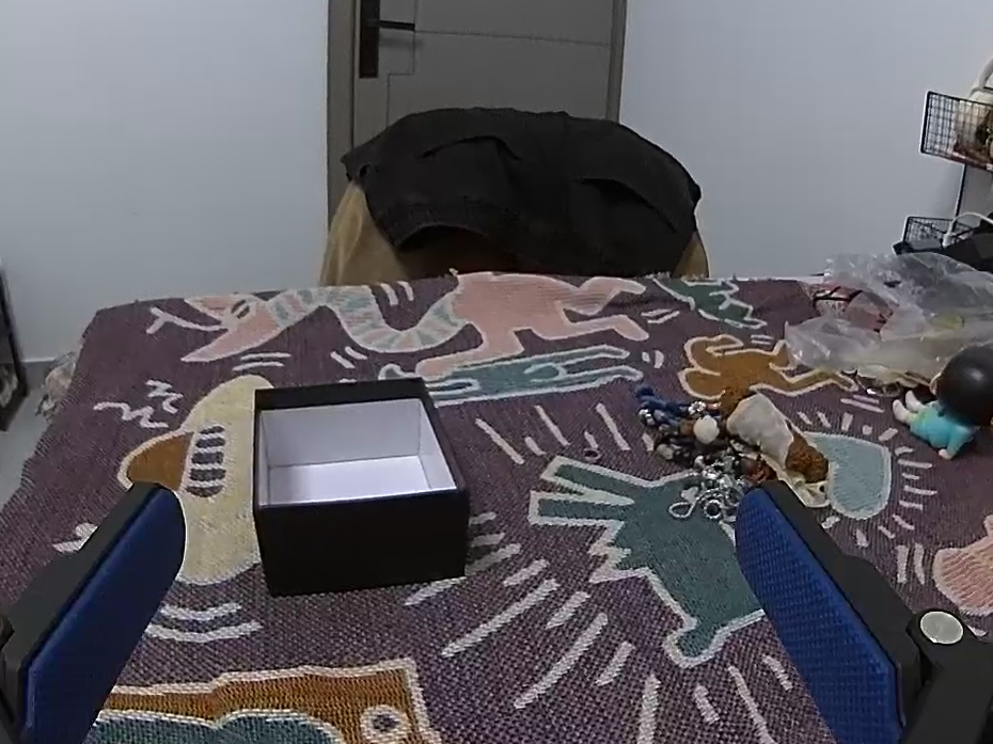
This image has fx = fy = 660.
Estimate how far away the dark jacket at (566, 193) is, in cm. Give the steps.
True size ≈ 48.3 cm
Edges: (347, 172), (694, 206)
Apparent size = √((694 − 347)² + (206 − 172)²) = 349 px
Distance = focal length × true size ÷ apparent size = 660 × 48.3 ÷ 349 = 91.3 cm
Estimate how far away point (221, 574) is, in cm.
31.0
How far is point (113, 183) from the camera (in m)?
1.648
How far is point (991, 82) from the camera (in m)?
0.718
